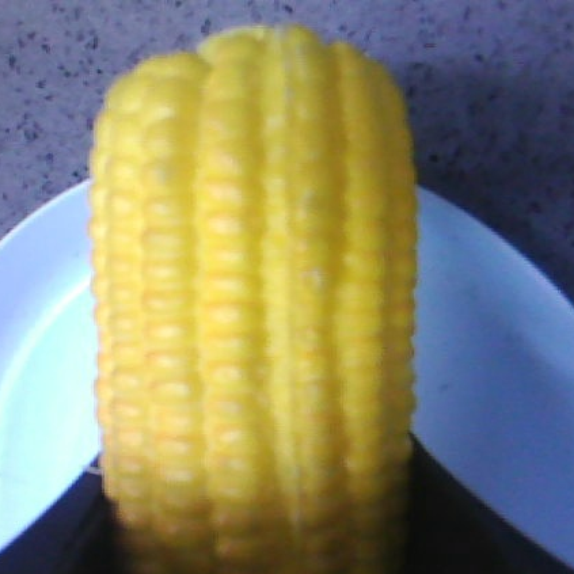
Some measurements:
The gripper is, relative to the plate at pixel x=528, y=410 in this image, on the left.
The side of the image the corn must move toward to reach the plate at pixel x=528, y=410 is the right.
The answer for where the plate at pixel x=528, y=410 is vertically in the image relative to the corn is down.
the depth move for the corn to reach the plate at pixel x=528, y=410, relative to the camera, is farther
